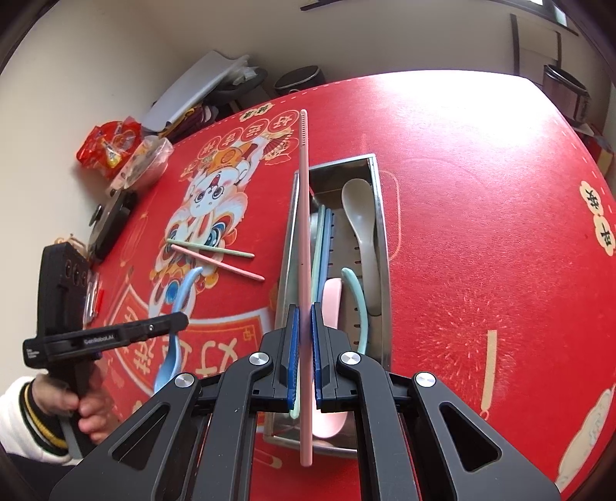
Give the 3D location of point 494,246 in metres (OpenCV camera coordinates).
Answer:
(0.190, -0.009, 0.180)

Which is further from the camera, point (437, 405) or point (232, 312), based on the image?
point (232, 312)

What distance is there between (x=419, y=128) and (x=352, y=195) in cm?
17.2

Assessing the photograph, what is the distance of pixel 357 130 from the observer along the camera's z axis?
331mm

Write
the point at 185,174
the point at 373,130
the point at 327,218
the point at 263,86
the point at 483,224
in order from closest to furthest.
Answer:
the point at 483,224 → the point at 327,218 → the point at 373,130 → the point at 185,174 → the point at 263,86

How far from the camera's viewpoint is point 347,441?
144 millimetres

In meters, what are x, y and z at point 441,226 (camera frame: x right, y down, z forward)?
(0.142, -0.030, 0.214)

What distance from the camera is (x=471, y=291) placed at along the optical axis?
176 mm

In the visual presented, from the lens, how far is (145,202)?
56.9 centimetres

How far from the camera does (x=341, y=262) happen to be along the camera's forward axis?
243 mm

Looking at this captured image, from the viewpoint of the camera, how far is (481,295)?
0.556ft

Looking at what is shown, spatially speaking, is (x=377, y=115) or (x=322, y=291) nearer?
(x=322, y=291)

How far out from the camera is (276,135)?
0.415 m

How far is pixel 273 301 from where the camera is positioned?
256 millimetres

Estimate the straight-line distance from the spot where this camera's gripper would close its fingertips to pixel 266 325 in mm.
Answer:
129

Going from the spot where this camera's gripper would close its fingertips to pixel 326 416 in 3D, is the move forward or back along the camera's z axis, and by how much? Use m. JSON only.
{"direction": "forward", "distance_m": 0.032}

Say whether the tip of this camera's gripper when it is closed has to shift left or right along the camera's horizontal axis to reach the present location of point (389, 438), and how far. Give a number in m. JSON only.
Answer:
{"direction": "right", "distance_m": 0.021}

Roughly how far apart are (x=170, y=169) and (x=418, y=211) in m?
0.657

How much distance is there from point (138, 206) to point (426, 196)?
74.0 cm

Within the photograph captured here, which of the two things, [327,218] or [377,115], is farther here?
[377,115]

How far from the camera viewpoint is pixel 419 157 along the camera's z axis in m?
0.262

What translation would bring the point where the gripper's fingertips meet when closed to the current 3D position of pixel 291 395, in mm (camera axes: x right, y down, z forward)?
(-5, 8, -62)

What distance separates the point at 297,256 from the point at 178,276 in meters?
0.230

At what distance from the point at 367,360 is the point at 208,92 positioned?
3.826ft

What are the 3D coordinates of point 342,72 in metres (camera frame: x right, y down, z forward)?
(0.197, -0.941, 0.942)

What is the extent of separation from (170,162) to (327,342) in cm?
75.2

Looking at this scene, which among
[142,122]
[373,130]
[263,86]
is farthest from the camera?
[263,86]
